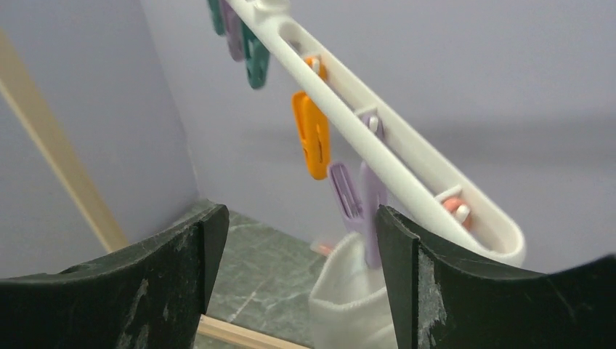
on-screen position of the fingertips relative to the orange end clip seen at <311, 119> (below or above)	Below.
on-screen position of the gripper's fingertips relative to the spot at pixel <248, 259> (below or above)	Above.
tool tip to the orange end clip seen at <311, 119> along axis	7 cm.
